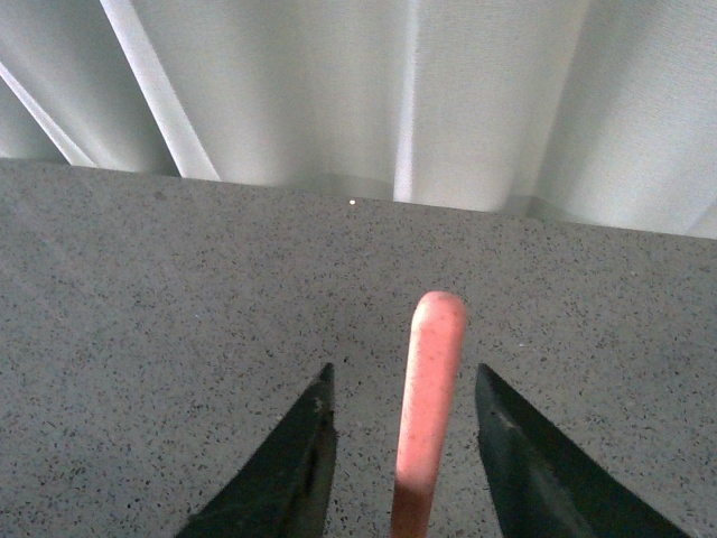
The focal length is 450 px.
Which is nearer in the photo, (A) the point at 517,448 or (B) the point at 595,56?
(A) the point at 517,448

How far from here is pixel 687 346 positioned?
274 millimetres

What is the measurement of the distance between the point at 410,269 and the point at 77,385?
23.6cm

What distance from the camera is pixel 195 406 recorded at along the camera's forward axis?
0.899 ft

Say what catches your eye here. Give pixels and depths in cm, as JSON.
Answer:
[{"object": "chopstick", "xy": [428, 419], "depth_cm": 6.7}]

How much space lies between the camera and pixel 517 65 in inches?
10.13

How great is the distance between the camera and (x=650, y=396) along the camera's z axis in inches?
10.14

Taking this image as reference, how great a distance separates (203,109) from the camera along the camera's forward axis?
0.332 metres

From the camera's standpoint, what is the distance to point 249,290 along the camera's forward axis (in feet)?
1.060

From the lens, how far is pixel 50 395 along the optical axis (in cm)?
28.6

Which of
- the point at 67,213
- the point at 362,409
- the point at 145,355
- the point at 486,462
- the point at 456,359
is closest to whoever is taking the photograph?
the point at 456,359

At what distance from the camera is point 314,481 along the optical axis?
78mm

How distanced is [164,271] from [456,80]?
0.249 meters

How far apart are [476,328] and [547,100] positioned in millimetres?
155

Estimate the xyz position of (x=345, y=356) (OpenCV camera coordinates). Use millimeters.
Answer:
(-9, 53, 286)

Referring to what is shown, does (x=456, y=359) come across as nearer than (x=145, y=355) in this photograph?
Yes

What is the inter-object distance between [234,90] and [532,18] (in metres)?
0.201

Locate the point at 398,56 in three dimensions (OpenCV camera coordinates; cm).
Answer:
(2.4, -13.2, 26.8)
